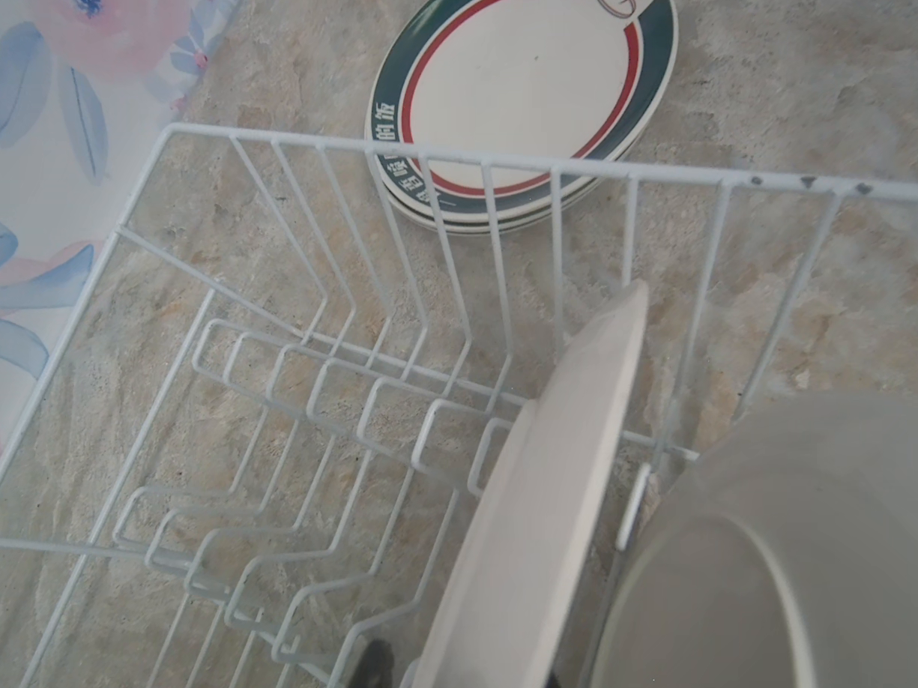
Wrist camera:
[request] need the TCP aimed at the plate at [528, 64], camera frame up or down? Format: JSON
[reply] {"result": "up"}
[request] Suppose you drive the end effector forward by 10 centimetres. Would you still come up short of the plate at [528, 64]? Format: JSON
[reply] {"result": true}
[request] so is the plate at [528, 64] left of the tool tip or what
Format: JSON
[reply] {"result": false}
